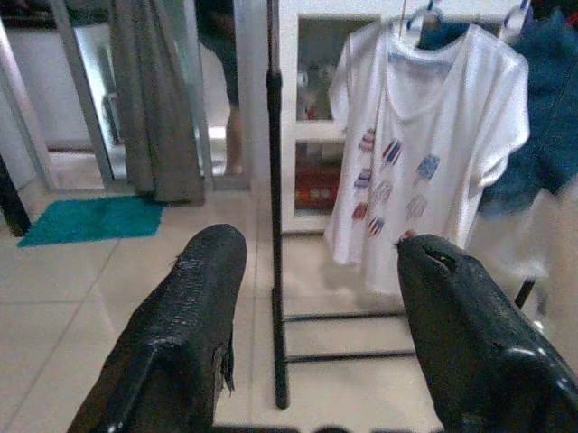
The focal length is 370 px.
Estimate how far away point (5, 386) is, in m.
0.912
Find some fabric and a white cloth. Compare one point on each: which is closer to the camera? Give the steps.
Fabric: pixel (149, 67), depth ≈ 125.7 cm
White cloth: pixel (434, 119), depth ≈ 68.1 cm
Depths: 68.1 < 125.7
Answer: white cloth
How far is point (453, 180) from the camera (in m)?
0.693
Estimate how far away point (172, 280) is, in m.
0.072
